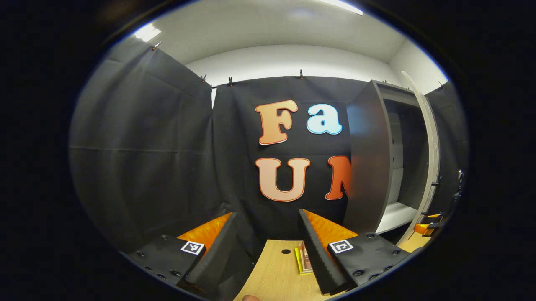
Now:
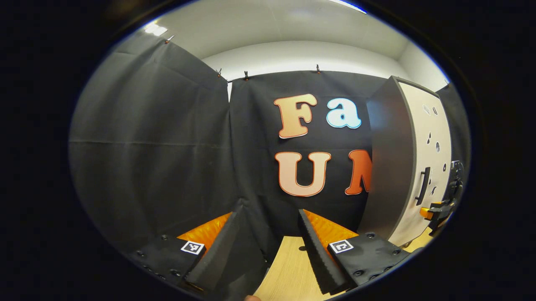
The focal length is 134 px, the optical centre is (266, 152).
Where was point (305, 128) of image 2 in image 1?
[284, 135]
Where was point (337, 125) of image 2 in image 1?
[317, 131]
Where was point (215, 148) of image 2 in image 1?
[197, 154]
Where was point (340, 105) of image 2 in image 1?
[321, 111]
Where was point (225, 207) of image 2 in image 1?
[208, 211]
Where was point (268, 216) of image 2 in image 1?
[251, 220]
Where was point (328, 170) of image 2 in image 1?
[307, 176]
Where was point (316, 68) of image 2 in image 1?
[300, 74]
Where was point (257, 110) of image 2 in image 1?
[239, 117]
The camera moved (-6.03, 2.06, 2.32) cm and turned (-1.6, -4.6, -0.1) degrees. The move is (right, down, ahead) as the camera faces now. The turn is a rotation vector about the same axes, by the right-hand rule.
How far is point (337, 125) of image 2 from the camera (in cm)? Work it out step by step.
In image 1: (317, 131)
Lens distortion: too large to triangulate
Depth ≈ 75.2 cm
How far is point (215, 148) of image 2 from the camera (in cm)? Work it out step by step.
In image 1: (197, 154)
Lens distortion: too large to triangulate
Depth ≈ 74.5 cm
